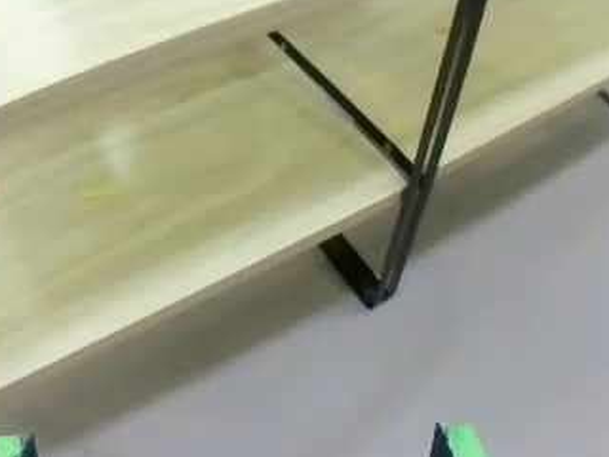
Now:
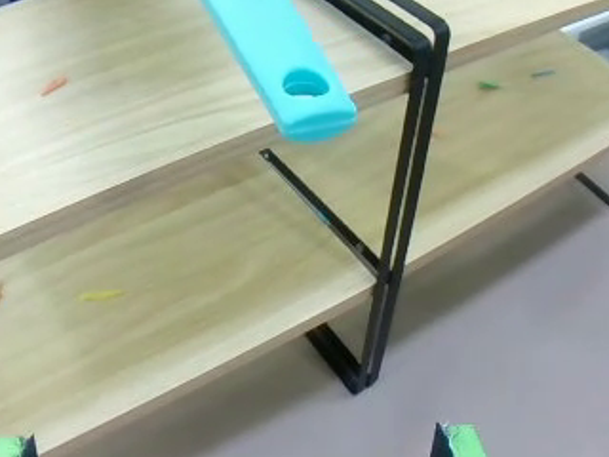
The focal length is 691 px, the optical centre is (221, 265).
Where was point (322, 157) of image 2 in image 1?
[345, 49]
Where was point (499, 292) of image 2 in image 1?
[519, 206]
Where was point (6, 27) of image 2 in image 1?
out of view
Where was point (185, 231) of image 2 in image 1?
[195, 124]
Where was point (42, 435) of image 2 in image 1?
[38, 348]
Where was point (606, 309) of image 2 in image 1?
out of view
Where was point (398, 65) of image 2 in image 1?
out of view
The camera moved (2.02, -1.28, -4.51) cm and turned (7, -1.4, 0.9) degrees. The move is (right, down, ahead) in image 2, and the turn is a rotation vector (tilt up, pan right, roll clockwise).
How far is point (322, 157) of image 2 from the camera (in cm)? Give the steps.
Match in image 1: (345, 49)
Lens distortion: too large to triangulate
Depth by eye ≈ 56.9 cm
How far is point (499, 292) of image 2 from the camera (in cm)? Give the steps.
Match in image 1: (519, 206)
Lens distortion: too large to triangulate
Depth by eye ≈ 66.6 cm
